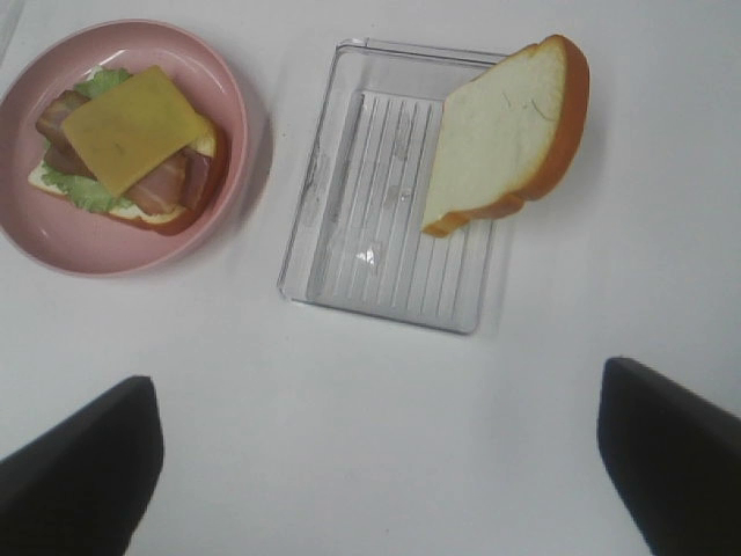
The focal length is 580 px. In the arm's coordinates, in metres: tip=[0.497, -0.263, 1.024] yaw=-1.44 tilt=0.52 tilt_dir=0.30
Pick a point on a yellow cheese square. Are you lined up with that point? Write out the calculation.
Yellow cheese square: at (132, 126)
Spot straight below the gripper: (399, 362)
Offset right in the image ≈ -0.196 m
Offset up in the image ≈ 0.170 m
Image right, in the arm's axes = (cos(yaw), sin(yaw)) = (cos(-1.44), sin(-1.44)) = (0.130, -0.991)
Image up, in the arm's axes = (-sin(yaw), cos(yaw)) = (0.991, 0.130)
Move = offset right × image right + offset up × image up = -0.196 × (0.130, -0.991) + 0.170 × (0.991, 0.130) = (0.143, 0.216) m
Target = tip + move = (0.497, -0.263) + (0.143, 0.216) = (0.640, -0.047) m
Distance to move = √(0.143² + 0.216²) = 0.259 m
Lined up (within 0.02 m)? 0.259 ≥ 0.02, so no
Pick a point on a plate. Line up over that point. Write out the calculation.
Plate: at (73, 240)
Spot straight below the gripper: (399, 362)
Offset right in the image ≈ -0.248 m
Offset up in the image ≈ 0.090 m
Image right, in the arm's axes = (cos(yaw), sin(yaw)) = (cos(-1.44), sin(-1.44)) = (0.130, -0.991)
Image up, in the arm's axes = (-sin(yaw), cos(yaw)) = (0.991, 0.130)
Move = offset right × image right + offset up × image up = -0.248 × (0.130, -0.991) + 0.090 × (0.991, 0.130) = (0.057, 0.257) m
Target = tip + move = (0.497, -0.263) + (0.057, 0.257) = (0.554, -0.006) m
Distance to move = √(0.057² + 0.257²) = 0.263 m
Lined up before the move (within 0.02 m)? 0.263 ≥ 0.02, so no
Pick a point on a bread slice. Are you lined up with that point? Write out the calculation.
Bread slice: at (513, 122)
Spot straight below the gripper: (399, 362)
Offset right in the image ≈ 0.070 m
Offset up in the image ≈ 0.145 m
Image right, in the arm's axes = (cos(yaw), sin(yaw)) = (cos(-1.44), sin(-1.44)) = (0.130, -0.991)
Image up, in the arm's axes = (-sin(yaw), cos(yaw)) = (0.991, 0.130)
Move = offset right × image right + offset up × image up = 0.070 × (0.130, -0.991) + 0.145 × (0.991, 0.130) = (0.153, -0.051) m
Target = tip + move = (0.497, -0.263) + (0.153, -0.051) = (0.650, -0.314) m
Distance to move = √(0.153² + (-0.051)²) = 0.161 m
Lined up (within 0.02 m)? 0.161 ≥ 0.02, so no
